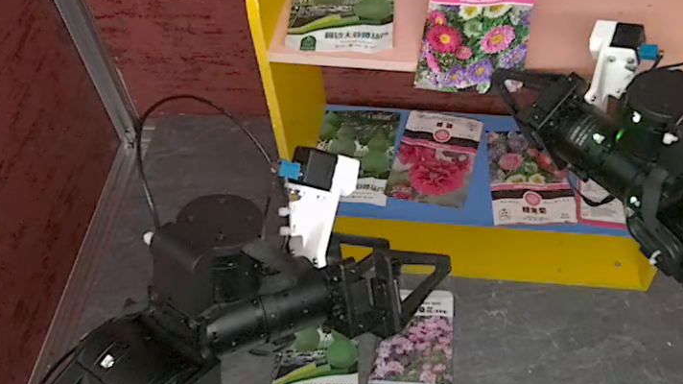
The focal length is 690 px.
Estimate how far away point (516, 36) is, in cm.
71.3
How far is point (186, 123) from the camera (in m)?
1.235
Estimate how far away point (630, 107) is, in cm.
54.3
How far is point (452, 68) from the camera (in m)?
0.721
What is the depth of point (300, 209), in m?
0.547
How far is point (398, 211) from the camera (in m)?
0.943
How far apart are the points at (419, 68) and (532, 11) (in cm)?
13.3
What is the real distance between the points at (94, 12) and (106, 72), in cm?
10.4
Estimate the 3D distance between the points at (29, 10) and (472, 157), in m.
0.654
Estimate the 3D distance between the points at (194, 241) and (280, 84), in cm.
35.5
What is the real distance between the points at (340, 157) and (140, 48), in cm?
74.8
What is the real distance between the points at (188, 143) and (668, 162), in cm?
89.3
